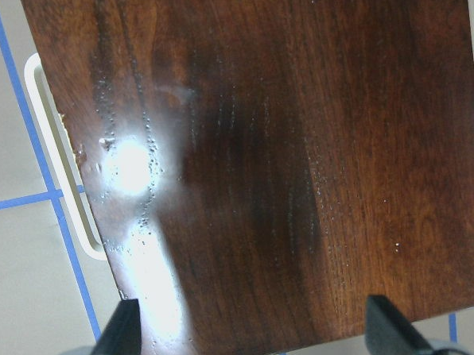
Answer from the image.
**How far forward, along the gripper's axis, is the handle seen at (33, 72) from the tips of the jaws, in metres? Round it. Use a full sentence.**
The gripper's remaining advance to be level with the handle seen at (33, 72) is 0.12 metres.

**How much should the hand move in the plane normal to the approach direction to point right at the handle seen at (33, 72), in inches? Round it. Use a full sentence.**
In the tool frame, pointing the fingers straight at the handle seen at (33, 72) calls for a shift of 6 inches left and 5 inches up.

